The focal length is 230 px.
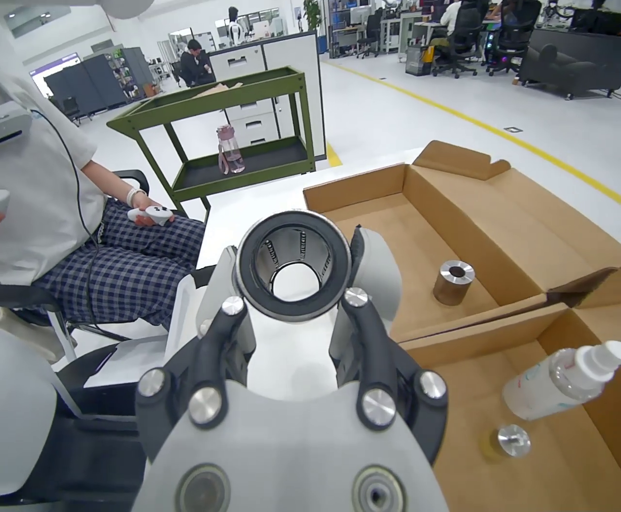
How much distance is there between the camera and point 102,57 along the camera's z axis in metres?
4.10

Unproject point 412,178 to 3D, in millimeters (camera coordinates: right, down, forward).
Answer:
(215, -133, 434)

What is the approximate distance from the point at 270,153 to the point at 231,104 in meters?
0.38

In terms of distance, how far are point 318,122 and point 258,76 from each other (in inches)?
38.23

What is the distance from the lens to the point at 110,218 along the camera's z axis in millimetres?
657

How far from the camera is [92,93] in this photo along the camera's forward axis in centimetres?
437.7

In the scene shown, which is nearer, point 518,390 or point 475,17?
point 518,390

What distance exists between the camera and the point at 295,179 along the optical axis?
24.23 inches

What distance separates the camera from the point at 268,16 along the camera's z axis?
468.6 centimetres

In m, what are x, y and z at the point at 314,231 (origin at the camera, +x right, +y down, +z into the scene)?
(0.007, -0.008, 0.113)

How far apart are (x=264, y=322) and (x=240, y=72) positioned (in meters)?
1.84

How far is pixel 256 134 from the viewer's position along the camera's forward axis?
6.022ft

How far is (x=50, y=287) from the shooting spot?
517 mm

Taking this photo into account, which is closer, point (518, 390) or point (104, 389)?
point (518, 390)

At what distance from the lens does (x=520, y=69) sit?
101.27 inches

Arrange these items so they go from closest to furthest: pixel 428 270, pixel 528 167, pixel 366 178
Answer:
pixel 428 270 < pixel 366 178 < pixel 528 167

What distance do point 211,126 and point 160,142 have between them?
2.367ft
